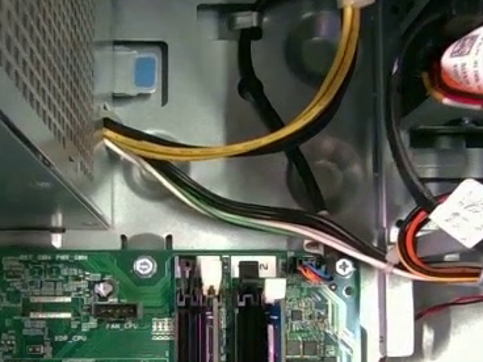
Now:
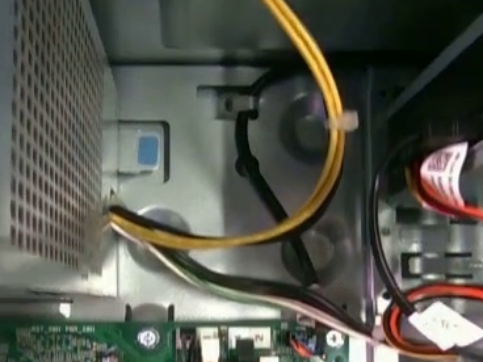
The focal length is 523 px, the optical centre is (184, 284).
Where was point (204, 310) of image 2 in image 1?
[204, 240]
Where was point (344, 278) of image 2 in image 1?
[354, 207]
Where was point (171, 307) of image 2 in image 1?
[169, 237]
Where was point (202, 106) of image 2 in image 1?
[203, 27]
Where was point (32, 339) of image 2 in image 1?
[20, 267]
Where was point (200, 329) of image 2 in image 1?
[200, 257]
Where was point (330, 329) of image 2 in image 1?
[339, 256]
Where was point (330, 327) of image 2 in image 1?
[340, 252]
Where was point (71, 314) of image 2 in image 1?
[62, 244]
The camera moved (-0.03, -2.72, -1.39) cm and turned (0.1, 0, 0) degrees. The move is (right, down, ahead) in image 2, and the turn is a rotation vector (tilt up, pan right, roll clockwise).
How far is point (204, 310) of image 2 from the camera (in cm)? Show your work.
Match in image 1: (204, 240)
Lens distortion: small
Corrected for the turn = (204, 240) rotated by (-0.1, 0, 0) degrees = (204, 241)
Disparity in y = 241 - 310 = -69 px
Pixels from centre = 241 - 284 = -43 px
Depth = (focal length × move down - pixels from centre × move ahead) / disparity = (523 × (-2.72) - (-43) × (-1.39)) / (-69) = (-1422.56 - 59.77) / (-69) = -1482.33 / (-69) = 21.5 cm
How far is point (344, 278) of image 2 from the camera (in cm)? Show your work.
Match in image 1: (354, 207)
Lens distortion: small
Corrected for the turn = (354, 207) rotated by (-0.1, 0, 0) degrees = (354, 208)
Disparity in y = 208 - 278 = -70 px
Pixels from centre = 208 - 284 = -76 px
Depth = (focal length × move down - pixels from centre × move ahead) / disparity = (523 × (-2.72) - (-76) × (-1.39)) / (-70) = (-1422.56 - 105.64) / (-70) = -1528.2 / (-70) = 21.8 cm
